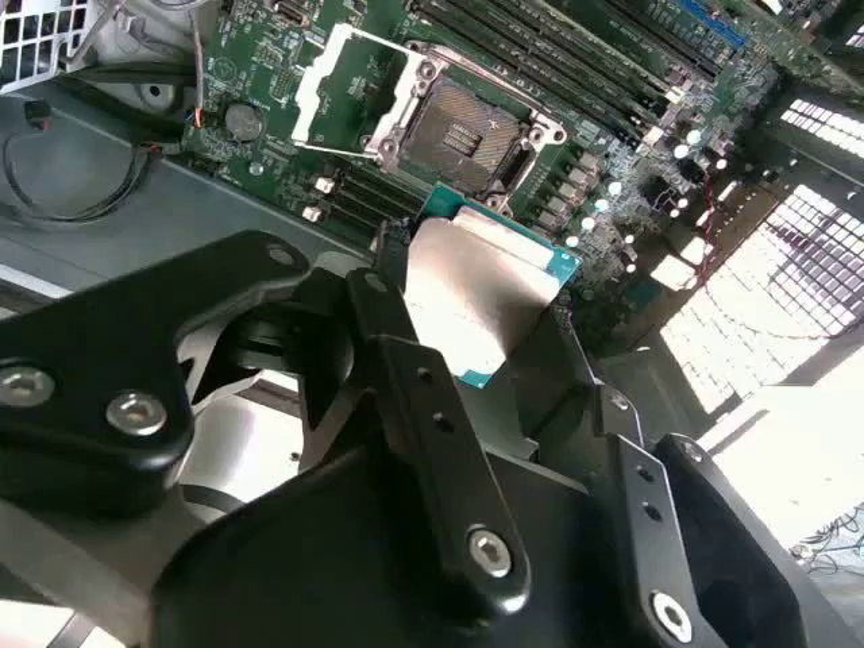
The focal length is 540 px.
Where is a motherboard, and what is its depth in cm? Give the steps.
Location: (581, 118)
Edges: (185, 149), (735, 149)
Apparent span = 735 − 185 = 550 px
Actual span ≈ 32.2 cm
Distance = focal length × actual span / apparent span = 540 × 32.2 / 550 = 31.6 cm
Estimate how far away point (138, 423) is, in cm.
6.2
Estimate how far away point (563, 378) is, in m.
0.130
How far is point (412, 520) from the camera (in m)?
0.067
